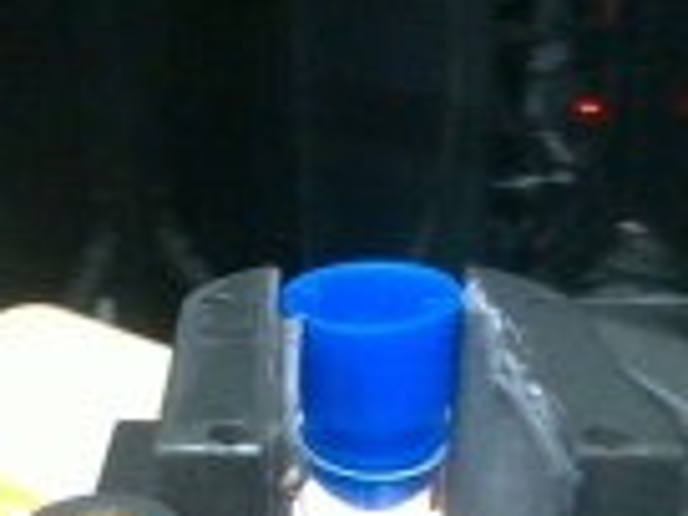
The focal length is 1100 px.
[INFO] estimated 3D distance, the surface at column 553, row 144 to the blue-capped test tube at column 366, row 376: 2.01 m
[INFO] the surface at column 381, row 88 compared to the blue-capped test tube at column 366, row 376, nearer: the blue-capped test tube at column 366, row 376
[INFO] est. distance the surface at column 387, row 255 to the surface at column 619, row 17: 0.76 m
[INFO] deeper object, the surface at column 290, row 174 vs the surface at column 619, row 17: the surface at column 619, row 17
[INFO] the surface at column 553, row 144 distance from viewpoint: 2.05 m
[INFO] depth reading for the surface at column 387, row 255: 1.67 m
